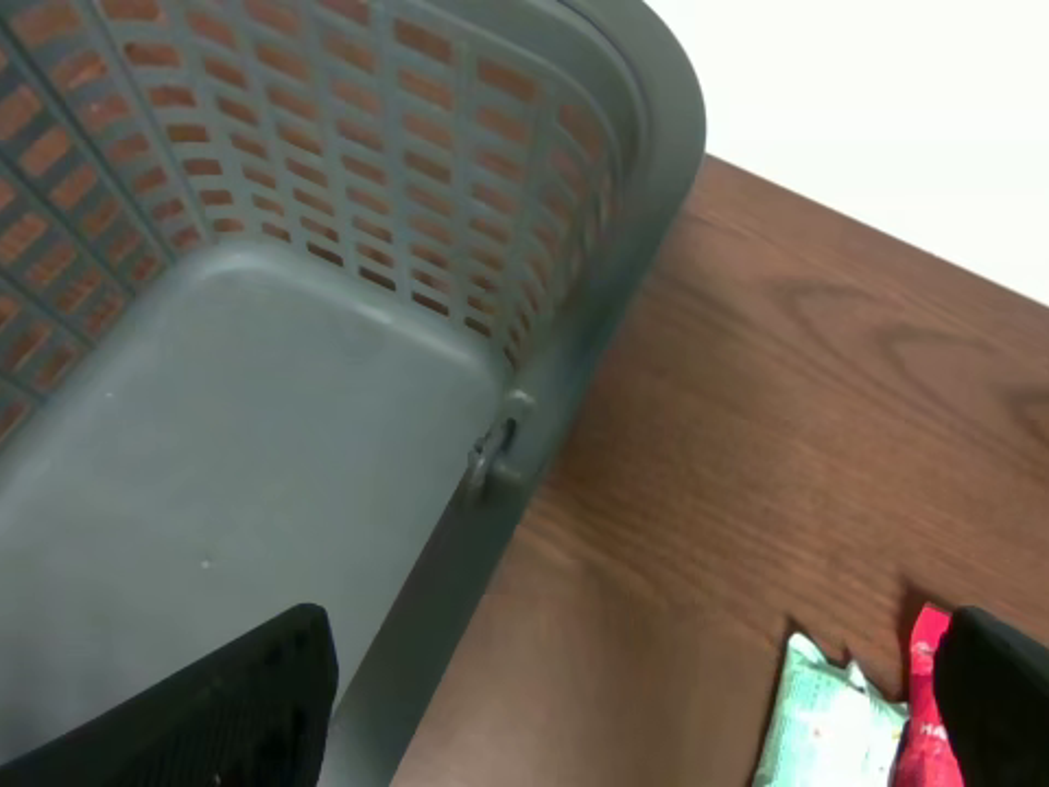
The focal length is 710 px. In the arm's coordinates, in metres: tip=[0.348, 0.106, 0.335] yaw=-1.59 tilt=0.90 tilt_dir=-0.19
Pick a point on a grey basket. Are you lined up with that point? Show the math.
Grey basket: pixel (302, 210)
Spot straight below the gripper: (500, 698)
Gap right in the image ≈ -0.139 m
Gap up in the image ≈ 0.259 m
Image right, in the arm's axes = (cos(yaw), sin(yaw)) = (cos(-1.59), sin(-1.59)) = (-0.019, -1.000)
Image up, in the arm's axes = (-sin(yaw), cos(yaw)) = (1.000, -0.019)
Move = gap right * image right + gap up * image up = -0.139 * (-0.019, -1.000) + 0.259 * (1.000, -0.019) = (0.262, 0.134) m
Goal = tip + move = (0.348, 0.106) + (0.262, 0.134) = (0.610, 0.240) m
Distance to move = sqrt(0.262^2 + 0.134^2) = 0.294 m
Lined up (within 0.02 m)? 0.294 >= 0.02, so no
